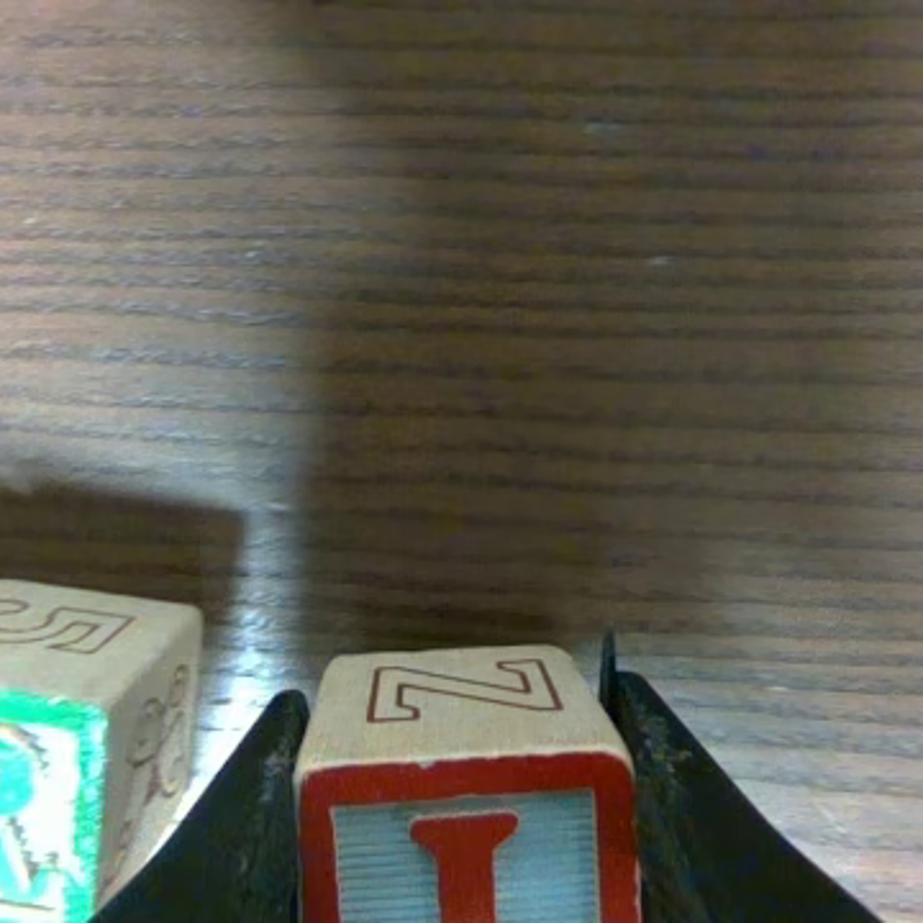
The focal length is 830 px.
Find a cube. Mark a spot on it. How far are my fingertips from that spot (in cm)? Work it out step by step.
Where the fingertips would meet: pixel (439, 763), depth ~ 9.5 cm
Cube: pixel (462, 767), depth ~ 7.2 cm
Forward = object depth - fingertip depth = 7.2 - 9.5 = -2.3 cm
Right of the fingertips ~ 0.2 cm
Down from the fingertips ~ -0.8 cm
Distance = sqrt(forward**2 + right**2 + down**2) = sqrt((-2.3)**2 + 0.2**2 + (-0.8)**2) = 2.4 cm
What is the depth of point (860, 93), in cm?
10.0
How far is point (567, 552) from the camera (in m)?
0.109
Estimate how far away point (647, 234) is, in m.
0.104
